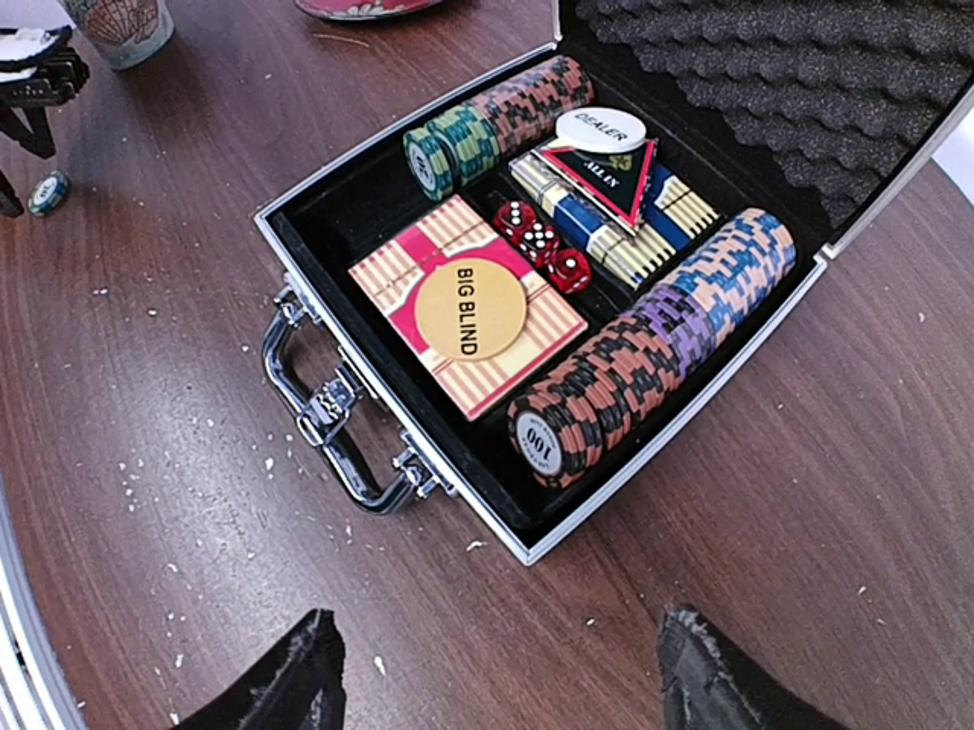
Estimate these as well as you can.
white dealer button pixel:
(601, 128)
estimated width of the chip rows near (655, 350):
3.7cm.
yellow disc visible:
Y.
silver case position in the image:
(677, 412)
